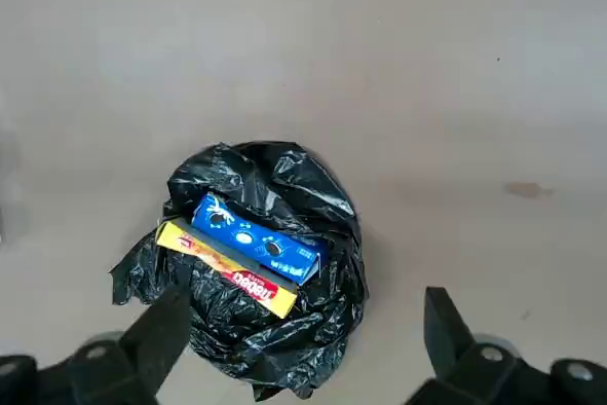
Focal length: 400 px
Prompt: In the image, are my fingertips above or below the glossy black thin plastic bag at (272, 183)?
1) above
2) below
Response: 2

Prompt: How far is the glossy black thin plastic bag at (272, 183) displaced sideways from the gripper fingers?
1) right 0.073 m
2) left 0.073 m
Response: 2

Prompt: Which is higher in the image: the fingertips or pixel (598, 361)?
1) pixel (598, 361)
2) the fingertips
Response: 2

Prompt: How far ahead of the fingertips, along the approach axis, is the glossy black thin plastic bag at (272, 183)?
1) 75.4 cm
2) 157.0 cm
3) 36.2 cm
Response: 3

